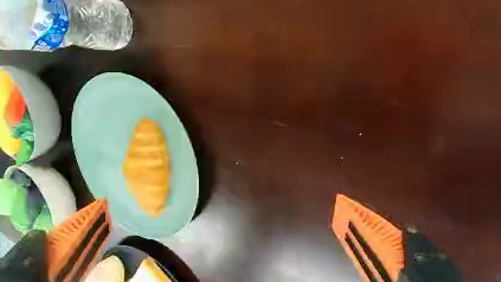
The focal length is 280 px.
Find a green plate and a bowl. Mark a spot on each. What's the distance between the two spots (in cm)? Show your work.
Green plate: pixel (114, 100), depth ≈ 39.7 cm
Bowl: pixel (43, 111), depth ≈ 44.5 cm
Difference across the image ≈ 13.1 cm
Depth difference = 44.5 - 39.7 = 4.8 cm
Straight-line distance = √(difference across the image² + depth difference²) = √(13.1² + 4.8²) = 14.0 cm
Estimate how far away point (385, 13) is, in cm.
22.3
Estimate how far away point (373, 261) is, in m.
0.14
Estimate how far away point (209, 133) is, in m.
0.35
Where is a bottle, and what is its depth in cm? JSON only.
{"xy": [10, 12], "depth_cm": 24.2}
